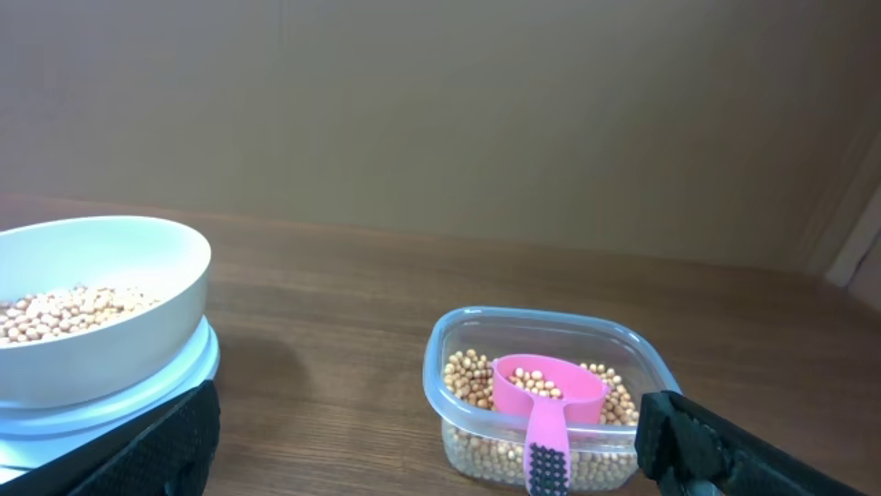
Operator: Is the scale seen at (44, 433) left or right of the robot hand?
Robot: Left
Operator: From the wrist camera, does the pink plastic scoop show up left or right of the gripper?
Robot: Right
Operator: left or right to line up w/ the white bowl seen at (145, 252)?
Robot: Left
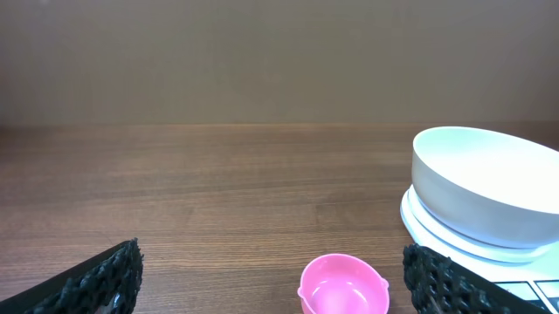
Operator: Is the bowl seen at (486, 173) left or right of the robot hand?
Robot: Right
Operator: From the wrist camera, does the pink scoop show up left or right of the gripper?
Robot: Right
Operator: left or right to line up w/ the scale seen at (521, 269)?
Robot: Right
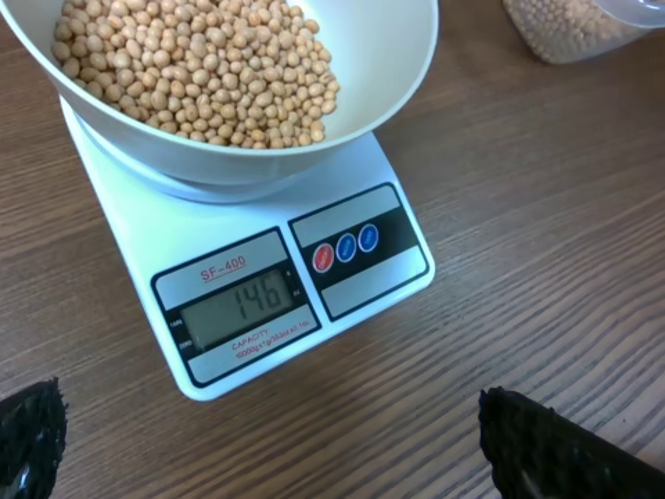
Operator: Is the display left or right of the robot hand?
Robot: Left
Operator: From the wrist camera, does the smooth white bowl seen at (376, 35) show up left or right of the gripper?
Robot: Right
